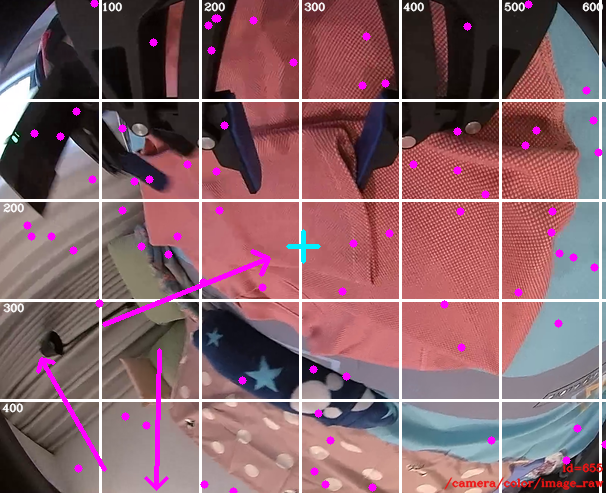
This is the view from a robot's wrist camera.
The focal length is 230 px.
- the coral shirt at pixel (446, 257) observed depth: 10.2 centimetres.
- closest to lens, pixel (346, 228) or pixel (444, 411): Pixel (346, 228).
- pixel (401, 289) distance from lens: 12.8 centimetres.
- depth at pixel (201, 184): 18.8 centimetres.
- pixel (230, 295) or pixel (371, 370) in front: Pixel (371, 370).
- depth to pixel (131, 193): 101.6 centimetres.
